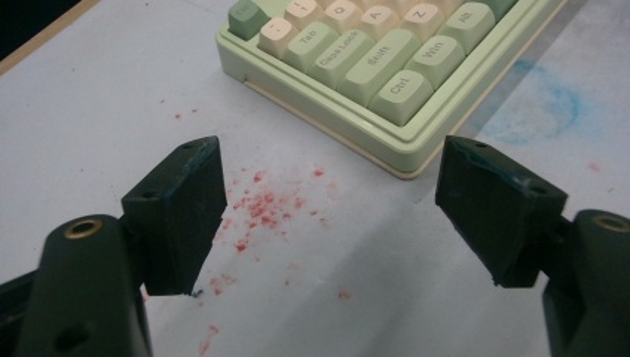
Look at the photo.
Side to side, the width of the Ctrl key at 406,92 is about 2.2 centimeters.
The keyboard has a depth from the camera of 13.9 centimeters.
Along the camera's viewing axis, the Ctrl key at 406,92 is 13.0 centimeters out.
